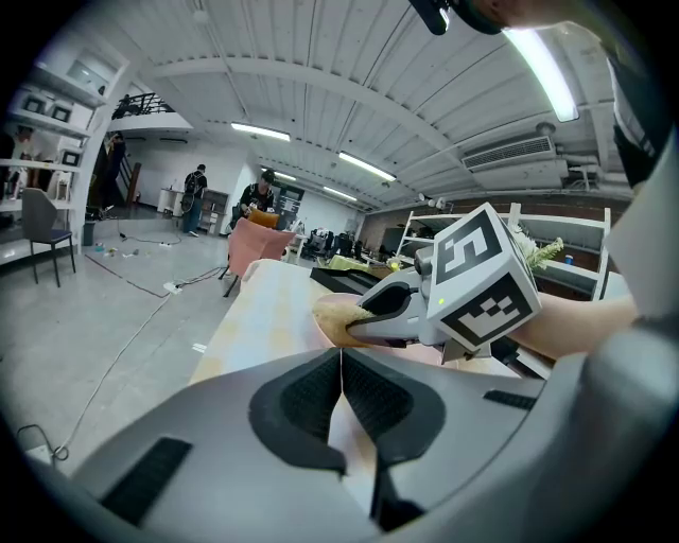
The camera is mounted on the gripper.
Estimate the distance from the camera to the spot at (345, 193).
506 centimeters

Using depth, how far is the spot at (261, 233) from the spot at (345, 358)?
158 centimeters

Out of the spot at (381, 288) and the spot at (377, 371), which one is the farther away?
The spot at (381, 288)

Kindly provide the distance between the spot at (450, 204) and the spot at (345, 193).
360 centimeters

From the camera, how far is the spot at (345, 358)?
10 centimeters

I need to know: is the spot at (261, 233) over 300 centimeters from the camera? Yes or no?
No

